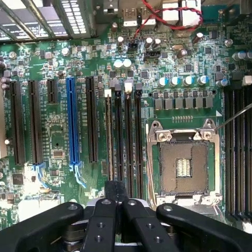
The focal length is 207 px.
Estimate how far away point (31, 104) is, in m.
0.215
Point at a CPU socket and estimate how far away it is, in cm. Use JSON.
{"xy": [185, 163], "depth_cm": 21.9}
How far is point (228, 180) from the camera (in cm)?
21.5
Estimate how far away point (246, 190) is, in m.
0.217
